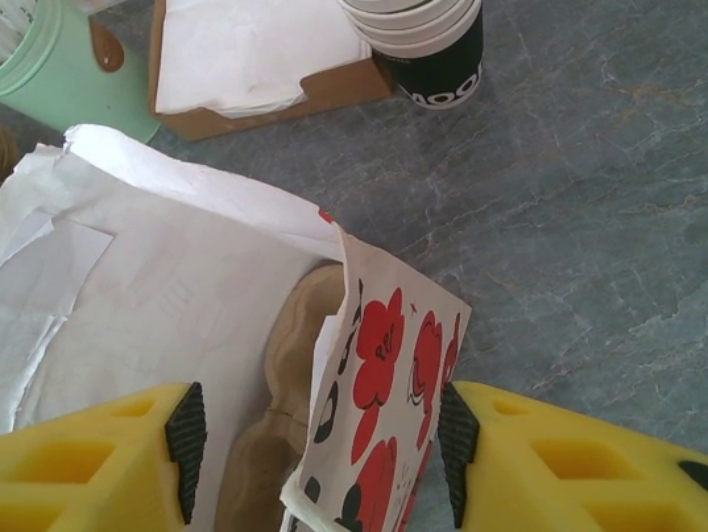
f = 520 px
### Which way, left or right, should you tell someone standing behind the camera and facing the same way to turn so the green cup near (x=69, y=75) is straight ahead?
left

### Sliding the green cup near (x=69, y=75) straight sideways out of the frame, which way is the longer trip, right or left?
right

